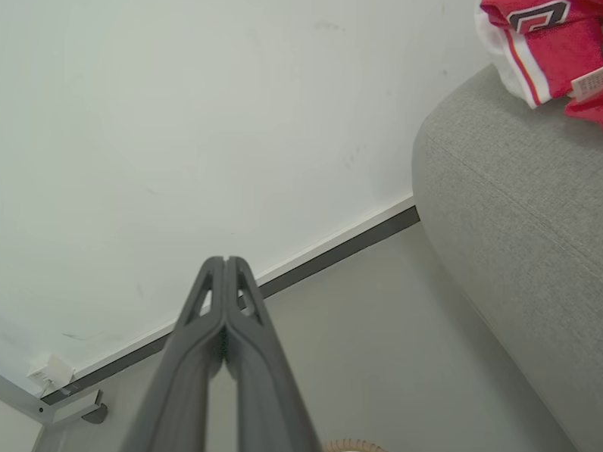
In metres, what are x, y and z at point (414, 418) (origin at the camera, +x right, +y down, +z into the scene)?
(0.159, 0.274, 0.550)

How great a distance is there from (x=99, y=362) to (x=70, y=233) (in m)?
0.427

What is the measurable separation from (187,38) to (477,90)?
0.430 meters

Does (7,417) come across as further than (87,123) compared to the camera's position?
Yes

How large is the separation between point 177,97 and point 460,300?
0.588m

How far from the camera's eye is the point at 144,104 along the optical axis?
0.627 metres

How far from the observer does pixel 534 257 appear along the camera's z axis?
29.6 centimetres

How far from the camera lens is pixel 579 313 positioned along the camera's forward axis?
0.260 m

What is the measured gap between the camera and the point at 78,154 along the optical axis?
25.65 inches

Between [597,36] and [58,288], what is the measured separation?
97.8 centimetres

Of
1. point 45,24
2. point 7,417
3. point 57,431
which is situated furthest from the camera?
point 57,431

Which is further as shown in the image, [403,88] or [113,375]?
[113,375]

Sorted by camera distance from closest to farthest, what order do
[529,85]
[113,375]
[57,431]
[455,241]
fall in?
[529,85], [455,241], [57,431], [113,375]

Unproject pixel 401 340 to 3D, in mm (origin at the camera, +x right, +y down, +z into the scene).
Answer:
(163, 192, 655)

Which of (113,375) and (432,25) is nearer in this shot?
(432,25)

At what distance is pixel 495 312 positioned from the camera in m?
0.386

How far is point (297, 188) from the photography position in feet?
2.496

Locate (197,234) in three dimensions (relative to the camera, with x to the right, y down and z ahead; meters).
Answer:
(-0.226, 0.017, 0.782)

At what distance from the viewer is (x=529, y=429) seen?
1.582 feet

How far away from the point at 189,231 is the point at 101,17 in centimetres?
41.6

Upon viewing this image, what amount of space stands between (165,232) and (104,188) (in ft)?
0.503

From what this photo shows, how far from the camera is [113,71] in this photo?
1.941 ft

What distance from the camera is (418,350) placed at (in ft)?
2.058
